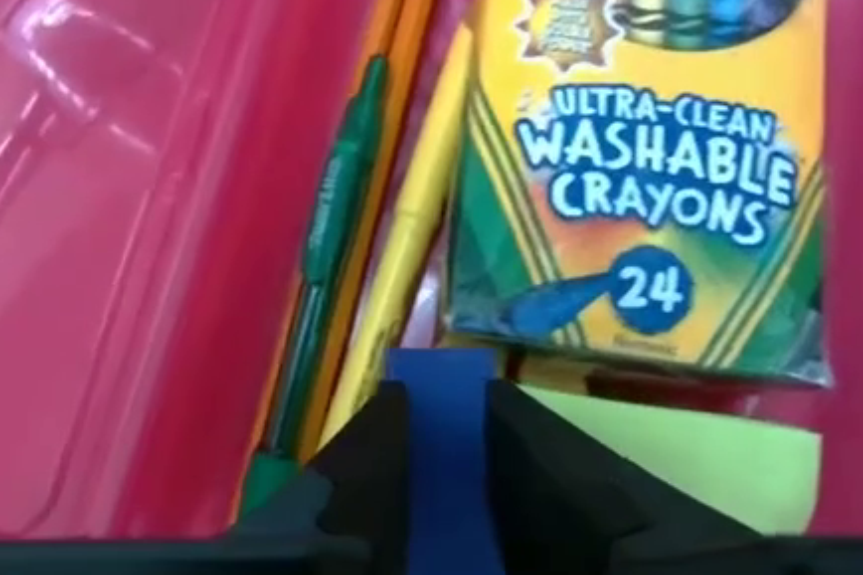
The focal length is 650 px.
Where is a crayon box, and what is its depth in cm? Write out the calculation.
Pixel: (637, 255)
Opposite edges: (462, 158), (822, 158)
Size in pixels = 822 - 462 = 360 px
Actual size ≈ 7.1 cm
Distance = focal length · actual size / size in pixels = 650 · 7.1 / 360 = 12.8 cm
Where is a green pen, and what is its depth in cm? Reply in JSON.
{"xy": [341, 193], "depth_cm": 15.1}
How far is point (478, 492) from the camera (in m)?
0.099
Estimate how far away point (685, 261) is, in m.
0.120
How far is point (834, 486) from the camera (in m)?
0.138
